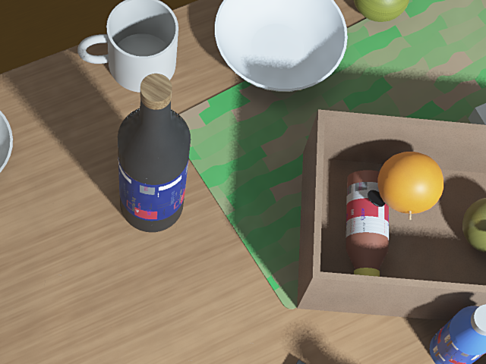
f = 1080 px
Measured from the camera, the bottle at pixel (365, 224) is 1.24 meters away.
The mug at pixel (137, 38) has a depth from the camera of 1.37 meters.
Taking depth into account, the mug at pixel (137, 38) and the bottle at pixel (365, 224) are 0.38 meters apart.
